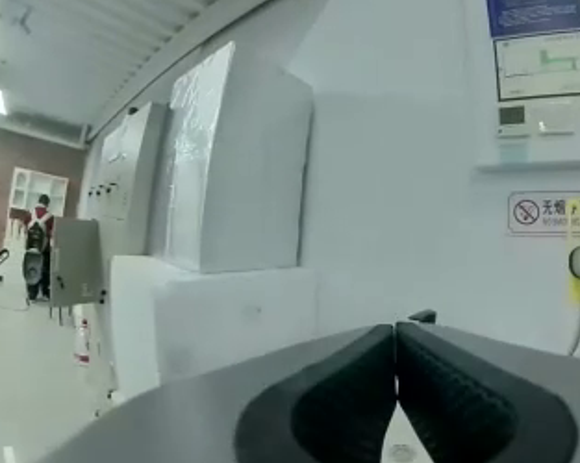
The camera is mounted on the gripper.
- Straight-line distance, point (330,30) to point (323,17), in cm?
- Around 11.9cm.
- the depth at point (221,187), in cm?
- Estimated at 80.3cm.
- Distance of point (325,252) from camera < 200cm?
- Yes.
